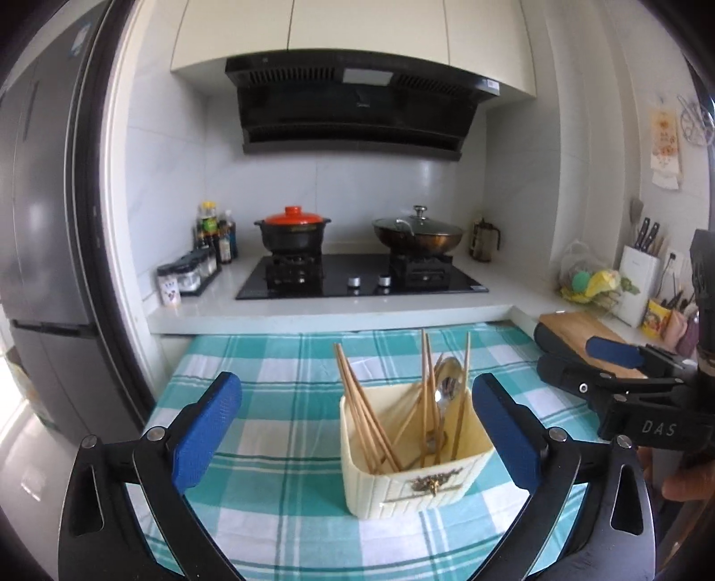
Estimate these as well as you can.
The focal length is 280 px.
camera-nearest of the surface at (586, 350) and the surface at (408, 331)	the surface at (586, 350)
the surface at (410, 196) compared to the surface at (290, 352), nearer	the surface at (290, 352)
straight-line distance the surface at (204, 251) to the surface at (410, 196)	86cm
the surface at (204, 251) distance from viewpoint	81cm
